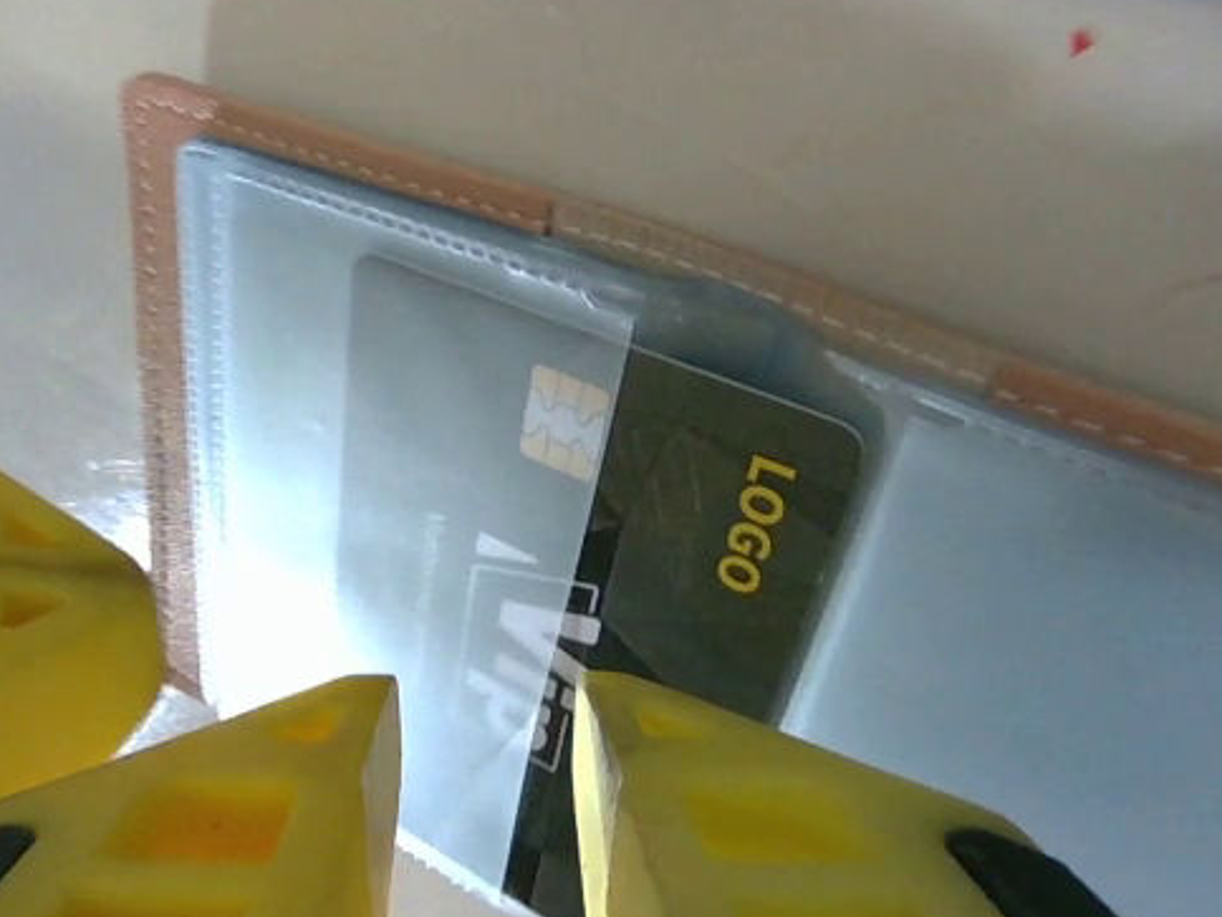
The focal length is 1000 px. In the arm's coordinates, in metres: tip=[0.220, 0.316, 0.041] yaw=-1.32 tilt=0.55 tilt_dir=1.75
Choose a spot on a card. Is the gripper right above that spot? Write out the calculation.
Card: at (733, 496)
Where the gripper would land: (575, 618)
Offset right in the image ≈ 0.015 m
Offset up in the image ≈ 0.020 m
Image right, in the arm's axes = (cos(yaw), sin(yaw)) = (cos(-1.32), sin(-1.32)) = (0.248, -0.969)
Image up, in the arm's axes = (-sin(yaw), cos(yaw)) = (0.969, 0.248)
Move = offset right × image right + offset up × image up = 0.015 × (0.248, -0.969) + 0.020 × (0.969, 0.248) = (0.023, -0.010) m
Goal = tip + move = (0.220, 0.316) + (0.023, -0.010) = (0.243, 0.306) m
Length of the move = √(0.023² + (-0.010)²) = 0.025 m
Lined up (within 0.02 m)? 0.025 ≥ 0.02, so no
